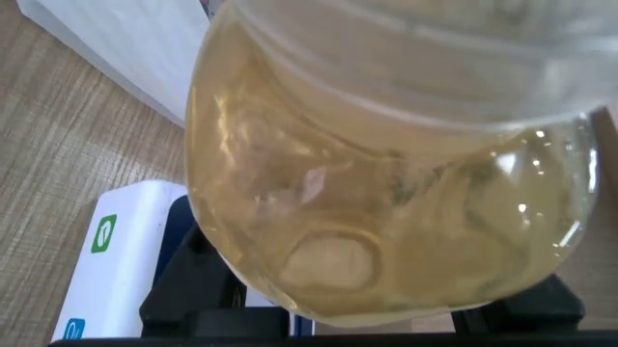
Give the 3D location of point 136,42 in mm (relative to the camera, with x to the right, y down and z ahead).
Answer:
(-91, -68, 165)

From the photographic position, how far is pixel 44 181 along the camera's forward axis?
134mm

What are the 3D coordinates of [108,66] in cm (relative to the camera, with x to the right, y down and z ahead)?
(-10.7, -5.6, 16.8)

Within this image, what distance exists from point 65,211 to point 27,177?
1.9 cm

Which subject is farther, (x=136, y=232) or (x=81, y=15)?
(x=81, y=15)

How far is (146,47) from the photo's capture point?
0.167 metres

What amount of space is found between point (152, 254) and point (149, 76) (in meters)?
0.114

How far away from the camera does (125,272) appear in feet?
0.345

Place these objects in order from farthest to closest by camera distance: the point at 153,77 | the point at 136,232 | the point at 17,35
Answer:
the point at 153,77 > the point at 17,35 > the point at 136,232

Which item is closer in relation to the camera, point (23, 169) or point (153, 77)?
point (23, 169)

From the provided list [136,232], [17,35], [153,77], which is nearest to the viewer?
[136,232]

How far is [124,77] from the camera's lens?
0.174 m

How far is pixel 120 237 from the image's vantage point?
0.114 metres

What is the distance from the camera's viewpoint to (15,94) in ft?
0.438

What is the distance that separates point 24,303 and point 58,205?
0.039m

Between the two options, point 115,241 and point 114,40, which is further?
point 114,40

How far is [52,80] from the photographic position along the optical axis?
14.5 centimetres

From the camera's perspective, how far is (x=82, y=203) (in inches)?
5.59

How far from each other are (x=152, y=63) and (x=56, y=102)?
0.165ft

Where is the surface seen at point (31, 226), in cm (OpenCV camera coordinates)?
(-11.3, 2.2, 12.7)

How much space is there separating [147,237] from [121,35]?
0.114m

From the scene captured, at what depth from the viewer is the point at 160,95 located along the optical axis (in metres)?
0.189

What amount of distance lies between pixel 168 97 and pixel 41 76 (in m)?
0.060
